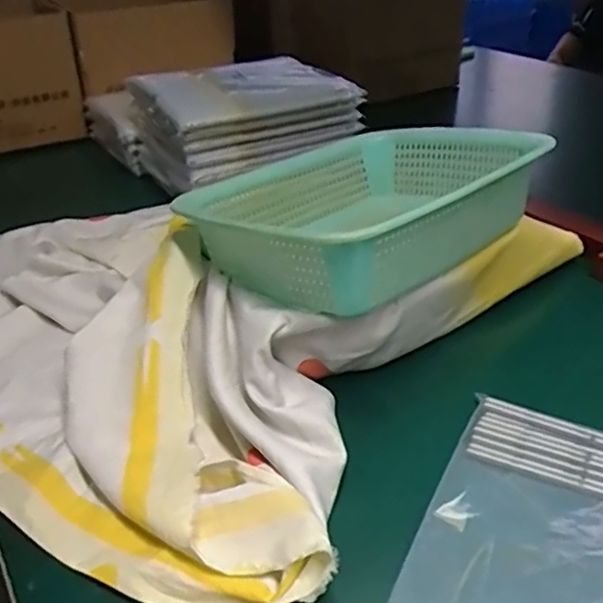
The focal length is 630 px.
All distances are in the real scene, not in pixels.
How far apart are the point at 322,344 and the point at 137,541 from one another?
0.625 ft

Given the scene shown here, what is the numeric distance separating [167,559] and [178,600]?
25mm

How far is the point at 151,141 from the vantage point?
0.845m

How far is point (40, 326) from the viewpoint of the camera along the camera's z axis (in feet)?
1.972

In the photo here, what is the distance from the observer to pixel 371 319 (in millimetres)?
478

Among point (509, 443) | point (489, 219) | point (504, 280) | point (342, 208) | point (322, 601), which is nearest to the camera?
point (322, 601)

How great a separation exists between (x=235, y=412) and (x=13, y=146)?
83.2 centimetres

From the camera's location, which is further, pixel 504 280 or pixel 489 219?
pixel 504 280

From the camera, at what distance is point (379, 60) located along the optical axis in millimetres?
1068

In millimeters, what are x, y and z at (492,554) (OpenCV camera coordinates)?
(110, 147, 365)

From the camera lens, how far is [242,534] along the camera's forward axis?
37.5 centimetres

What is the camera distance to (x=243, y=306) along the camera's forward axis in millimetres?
471

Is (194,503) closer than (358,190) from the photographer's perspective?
Yes

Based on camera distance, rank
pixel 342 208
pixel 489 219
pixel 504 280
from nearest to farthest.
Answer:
pixel 489 219
pixel 504 280
pixel 342 208

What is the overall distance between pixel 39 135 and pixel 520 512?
0.929 m

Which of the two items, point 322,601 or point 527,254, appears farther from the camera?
point 527,254

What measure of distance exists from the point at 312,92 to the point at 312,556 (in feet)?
1.893

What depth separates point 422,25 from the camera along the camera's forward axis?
1062 millimetres

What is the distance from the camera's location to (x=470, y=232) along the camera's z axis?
48.9 centimetres

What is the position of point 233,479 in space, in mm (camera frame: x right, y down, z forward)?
(-43, 112, 397)

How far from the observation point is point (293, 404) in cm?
45.9

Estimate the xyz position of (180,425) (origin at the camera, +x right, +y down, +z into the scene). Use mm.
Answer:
(-84, 86, 437)

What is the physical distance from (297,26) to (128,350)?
0.825m
